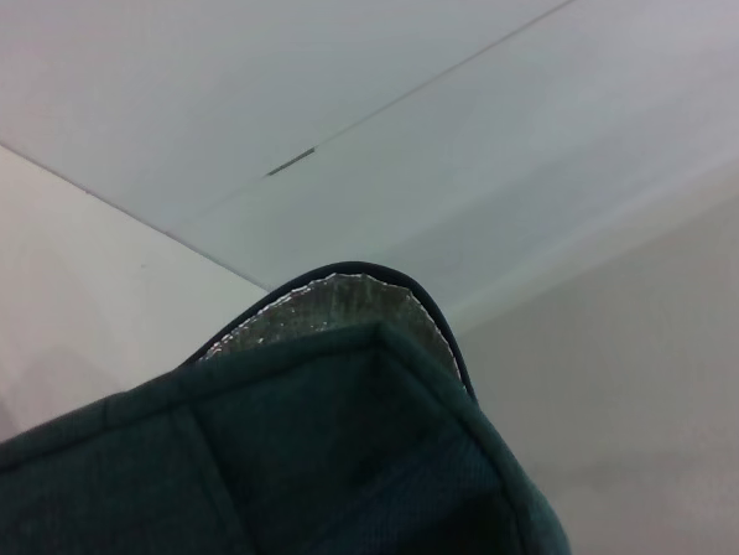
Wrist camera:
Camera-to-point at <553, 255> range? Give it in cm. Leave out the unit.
127.6
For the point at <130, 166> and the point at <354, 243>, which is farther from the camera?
point at <354, 243>
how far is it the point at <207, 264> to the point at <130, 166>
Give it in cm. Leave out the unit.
18.5
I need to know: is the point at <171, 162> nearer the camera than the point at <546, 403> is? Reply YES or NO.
YES
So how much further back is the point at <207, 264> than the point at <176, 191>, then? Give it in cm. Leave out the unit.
12.0
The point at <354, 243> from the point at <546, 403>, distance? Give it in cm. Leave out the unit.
82.8
